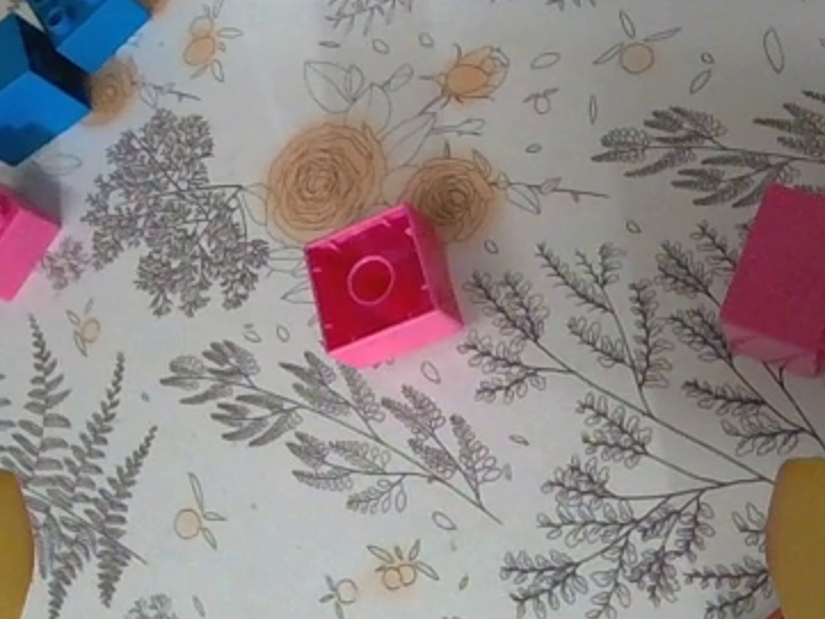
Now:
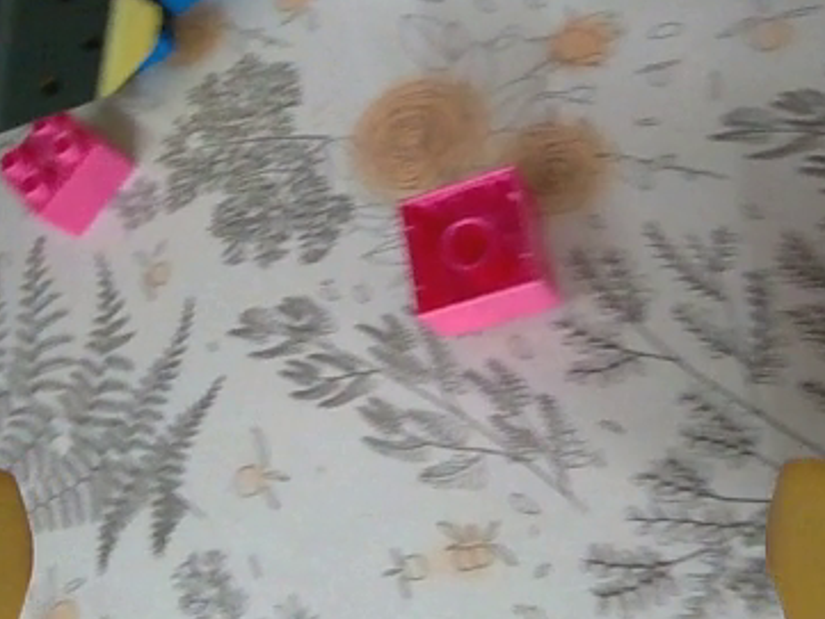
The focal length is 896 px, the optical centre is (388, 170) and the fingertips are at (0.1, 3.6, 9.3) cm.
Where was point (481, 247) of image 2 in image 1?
[385, 281]
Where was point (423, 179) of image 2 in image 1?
[333, 218]
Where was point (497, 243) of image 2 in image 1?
[399, 276]
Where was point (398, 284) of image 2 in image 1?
[315, 322]
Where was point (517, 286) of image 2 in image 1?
[420, 316]
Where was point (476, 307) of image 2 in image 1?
[385, 338]
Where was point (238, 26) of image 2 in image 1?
[150, 82]
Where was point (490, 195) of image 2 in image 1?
[390, 231]
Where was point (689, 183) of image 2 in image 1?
[574, 204]
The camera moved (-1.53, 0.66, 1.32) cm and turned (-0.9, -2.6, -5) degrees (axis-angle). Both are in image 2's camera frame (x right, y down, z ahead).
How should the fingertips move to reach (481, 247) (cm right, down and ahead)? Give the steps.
Match in image 1: (385, 281)
Lens distortion: small
Corrected for the turn = (385, 281) rotated by (0.9, 2.6, 5) degrees = (417, 268)
Parallax in x = 417 − 481 = -64 px
Pixels from centre = 417 − 388 = 29 px
Depth = (focal length × move right − pixels from centre × move ahead) / parallax = (896 × (-1.53) − 29 × 1.32) / (-64) = (-1370.88 − 38.28) / (-64) = -1409.16 / (-64) = 22.0 cm
Right of the camera = (x − centre x) × depth / focal length = (481 − 388) × 22.0 / 896 = 2.3 cm
Down from the camera = (y − centre y) × depth / focal length = (247 − 170) × 22.0 / 896 = 1.9 cm
Offset = (right, down, depth) − fingertips = (2.3, 1.9, 22.0) − (0.1, 3.6, 9.3) = (2.2, -1.7, 12.7) cm
Between the fingers? no
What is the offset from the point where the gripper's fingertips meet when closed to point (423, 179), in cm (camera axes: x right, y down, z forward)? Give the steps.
Match in image 1: (333, 218)
Lens distortion: small
Corrected for the turn = (333, 218) rotated by (0.9, 2.6, 5) degrees = (370, 201)
Parallax in x = 370 − 423 = -53 px
Pixels from centre = 370 − 388 = -18 px
Depth = (focal length × move right − pixels from centre × move ahead) / parallax = (896 × (-1.53) − (-18) × 1.32) / (-53) = (-1370.88 − (-23.76)) / (-53) = -1347.12 / (-53) = 25.4 cm
Right of the camera = (x − centre x) × depth / focal length = (423 − 388) × 25.4 / 896 = 1.0 cm
Down from the camera = (y − centre y) × depth / focal length = (179 − 170) × 25.4 / 896 = 0.3 cm
Offset = (right, down, depth) − fingertips = (1.0, 0.3, 25.4) − (0.1, 3.6, 9.3) = (0.9, -3.3, 16.1) cm
Between the fingers? no
